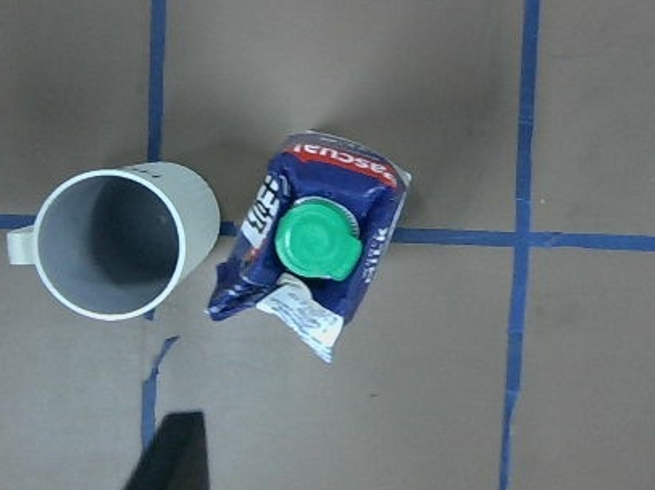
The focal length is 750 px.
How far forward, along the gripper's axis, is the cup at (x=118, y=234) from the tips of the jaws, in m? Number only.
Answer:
0.340
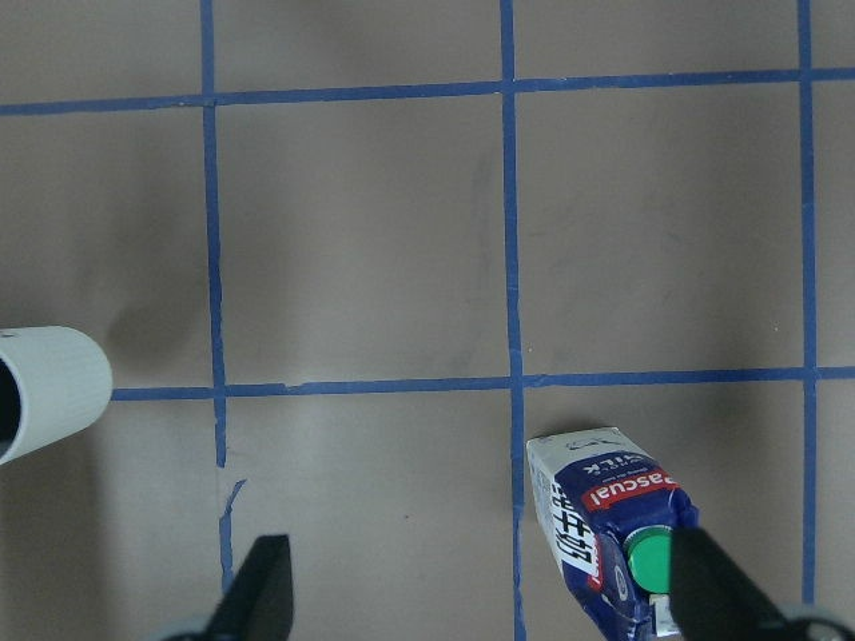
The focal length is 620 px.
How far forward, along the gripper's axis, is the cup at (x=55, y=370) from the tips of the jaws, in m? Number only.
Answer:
0.247
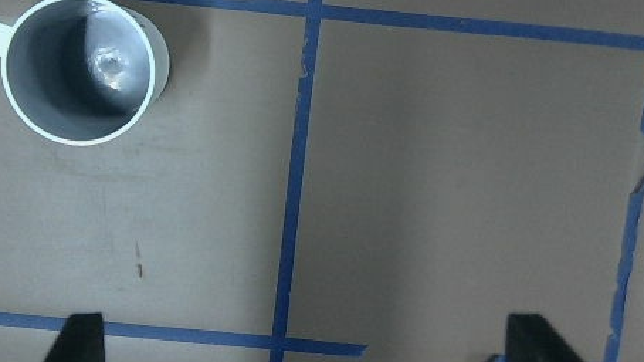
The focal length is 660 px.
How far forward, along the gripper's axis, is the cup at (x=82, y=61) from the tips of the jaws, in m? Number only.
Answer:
0.298
